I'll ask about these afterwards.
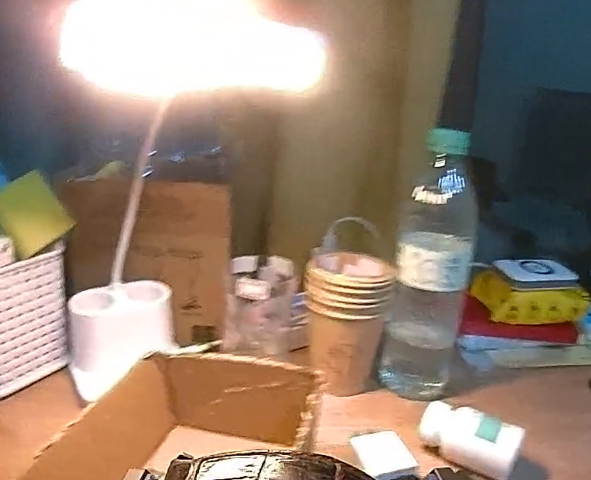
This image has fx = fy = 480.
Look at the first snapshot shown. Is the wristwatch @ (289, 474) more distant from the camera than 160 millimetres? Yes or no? no
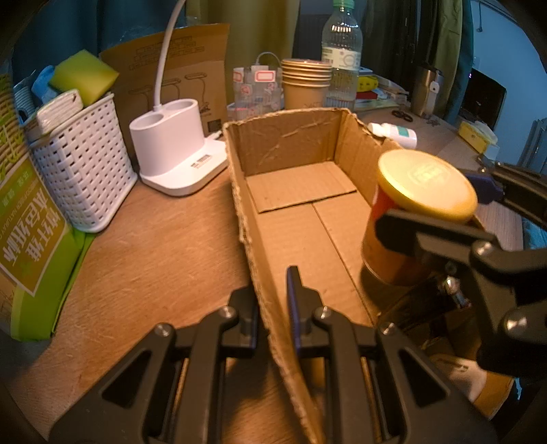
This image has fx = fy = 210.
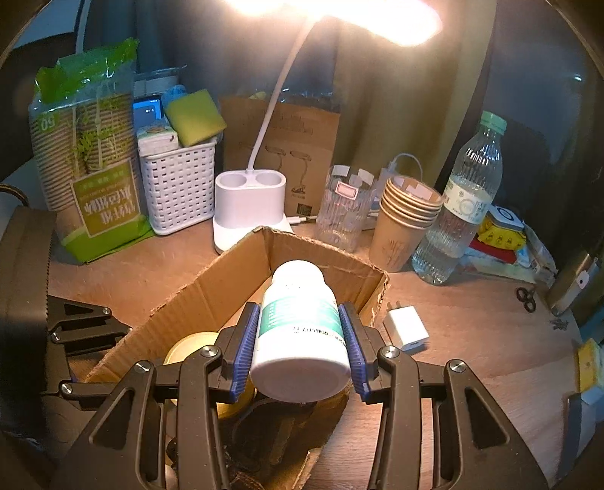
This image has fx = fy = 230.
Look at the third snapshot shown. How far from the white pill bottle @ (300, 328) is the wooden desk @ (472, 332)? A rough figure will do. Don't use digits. two hundred seventy millimetres
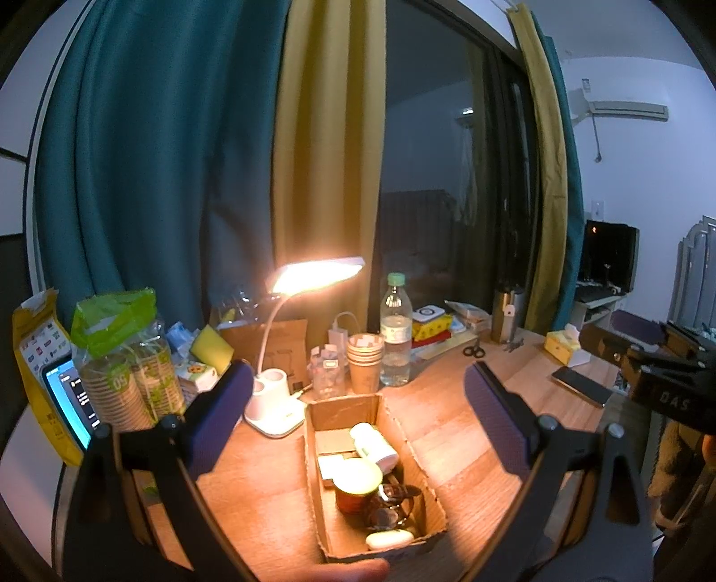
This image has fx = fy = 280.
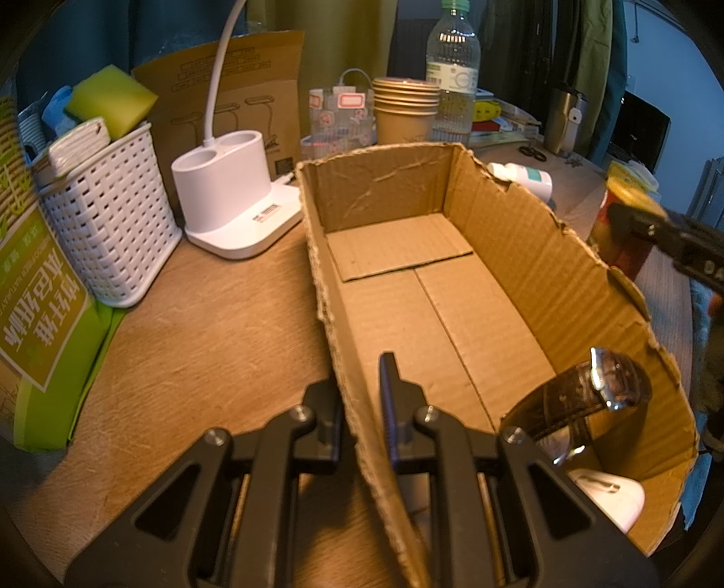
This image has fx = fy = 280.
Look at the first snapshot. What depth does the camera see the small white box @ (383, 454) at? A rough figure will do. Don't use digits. three hundred millimetres
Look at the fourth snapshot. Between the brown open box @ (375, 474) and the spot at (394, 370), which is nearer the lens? the brown open box @ (375, 474)
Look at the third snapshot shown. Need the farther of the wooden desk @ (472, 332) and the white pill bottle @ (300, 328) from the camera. the wooden desk
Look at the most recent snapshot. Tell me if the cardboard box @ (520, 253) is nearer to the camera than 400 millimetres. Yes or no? yes
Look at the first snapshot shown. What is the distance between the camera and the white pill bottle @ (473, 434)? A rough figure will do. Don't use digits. three hundred four millimetres
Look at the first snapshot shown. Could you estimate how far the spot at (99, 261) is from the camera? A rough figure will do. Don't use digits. four hundred thirty millimetres
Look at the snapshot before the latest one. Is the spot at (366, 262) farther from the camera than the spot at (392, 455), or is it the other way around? the spot at (366, 262)
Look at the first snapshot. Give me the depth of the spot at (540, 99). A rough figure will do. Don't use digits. six hundred forty millimetres
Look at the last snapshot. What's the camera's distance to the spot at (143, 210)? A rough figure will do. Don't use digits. one hundred fifty-seven millimetres
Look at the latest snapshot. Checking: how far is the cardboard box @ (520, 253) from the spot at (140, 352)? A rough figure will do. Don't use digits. two hundred fifty-four millimetres
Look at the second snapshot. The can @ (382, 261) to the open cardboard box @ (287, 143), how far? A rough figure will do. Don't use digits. one hundred forty-seven millimetres
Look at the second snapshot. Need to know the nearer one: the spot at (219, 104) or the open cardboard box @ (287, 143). the open cardboard box @ (287, 143)
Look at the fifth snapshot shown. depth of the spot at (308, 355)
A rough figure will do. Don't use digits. one hundred forty-seven millimetres
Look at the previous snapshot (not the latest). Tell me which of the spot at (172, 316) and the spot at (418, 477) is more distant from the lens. the spot at (172, 316)
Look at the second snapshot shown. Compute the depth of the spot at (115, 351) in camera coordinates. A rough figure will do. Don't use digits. ninety-four millimetres
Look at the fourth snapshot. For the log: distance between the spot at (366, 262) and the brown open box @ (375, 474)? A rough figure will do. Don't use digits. four hundred sixty-nine millimetres
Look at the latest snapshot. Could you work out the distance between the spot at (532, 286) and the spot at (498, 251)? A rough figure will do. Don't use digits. thirty-seven millimetres
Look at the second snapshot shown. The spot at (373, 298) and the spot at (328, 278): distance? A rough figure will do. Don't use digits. thirty-six millimetres
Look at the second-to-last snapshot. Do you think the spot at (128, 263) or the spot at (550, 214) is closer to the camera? the spot at (128, 263)
